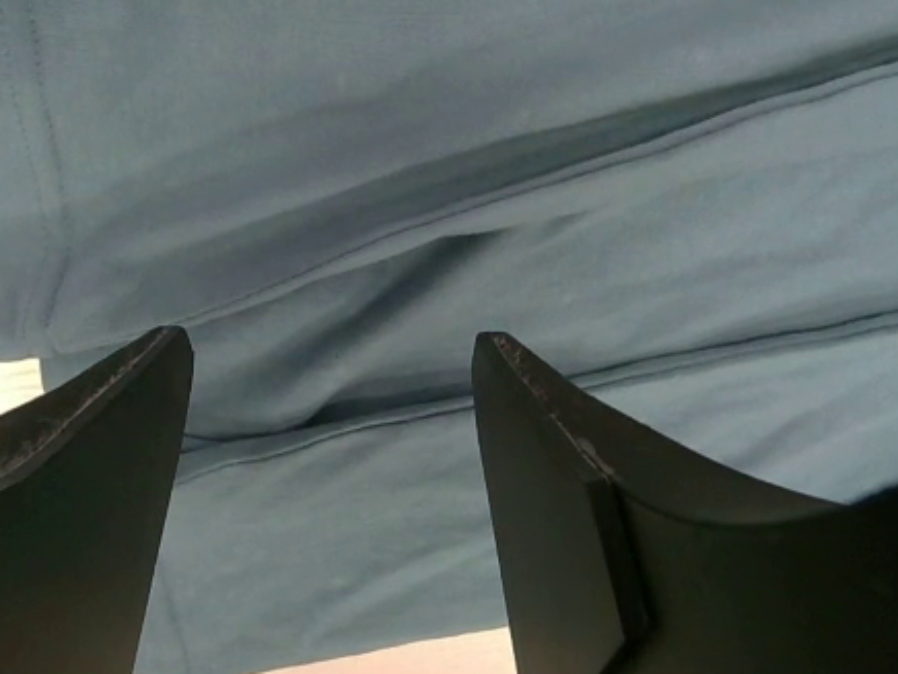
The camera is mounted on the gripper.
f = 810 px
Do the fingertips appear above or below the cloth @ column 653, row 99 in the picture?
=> Below
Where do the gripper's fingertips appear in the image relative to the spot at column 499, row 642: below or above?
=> Above
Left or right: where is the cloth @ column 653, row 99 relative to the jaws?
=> Right
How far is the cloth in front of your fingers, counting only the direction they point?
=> About 3.9 inches
